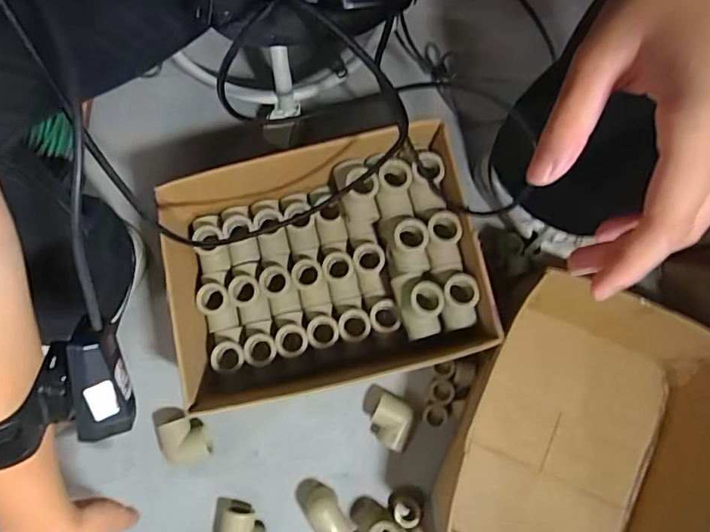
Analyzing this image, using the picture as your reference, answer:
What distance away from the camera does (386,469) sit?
57.3 cm

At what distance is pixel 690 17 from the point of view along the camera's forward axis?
0.566 ft

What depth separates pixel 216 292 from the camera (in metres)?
0.552

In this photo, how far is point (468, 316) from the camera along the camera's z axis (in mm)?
520

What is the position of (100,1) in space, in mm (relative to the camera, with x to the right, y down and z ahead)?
(-144, -149, 282)

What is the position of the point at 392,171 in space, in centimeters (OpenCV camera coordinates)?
(3.7, -9.8, 53.4)

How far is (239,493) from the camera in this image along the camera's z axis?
0.560 metres

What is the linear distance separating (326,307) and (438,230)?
0.150 meters

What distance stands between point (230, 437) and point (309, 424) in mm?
90

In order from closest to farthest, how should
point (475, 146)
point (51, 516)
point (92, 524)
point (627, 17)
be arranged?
point (627, 17)
point (51, 516)
point (92, 524)
point (475, 146)

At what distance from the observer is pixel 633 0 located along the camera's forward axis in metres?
0.184

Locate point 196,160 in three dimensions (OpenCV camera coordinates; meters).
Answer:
(-0.191, -0.127, 0.608)

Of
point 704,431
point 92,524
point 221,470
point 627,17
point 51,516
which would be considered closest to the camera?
point 627,17

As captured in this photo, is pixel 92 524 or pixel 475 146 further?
pixel 475 146

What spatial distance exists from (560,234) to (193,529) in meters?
0.503

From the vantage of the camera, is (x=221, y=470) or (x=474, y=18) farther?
(x=474, y=18)

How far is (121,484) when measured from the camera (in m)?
0.549

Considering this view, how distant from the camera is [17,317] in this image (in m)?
0.246

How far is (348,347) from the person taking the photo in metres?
0.567

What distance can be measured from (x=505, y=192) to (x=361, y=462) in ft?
1.100

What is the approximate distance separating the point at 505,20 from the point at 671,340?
0.409 meters

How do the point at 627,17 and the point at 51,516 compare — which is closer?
the point at 627,17

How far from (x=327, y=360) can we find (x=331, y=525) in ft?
0.539
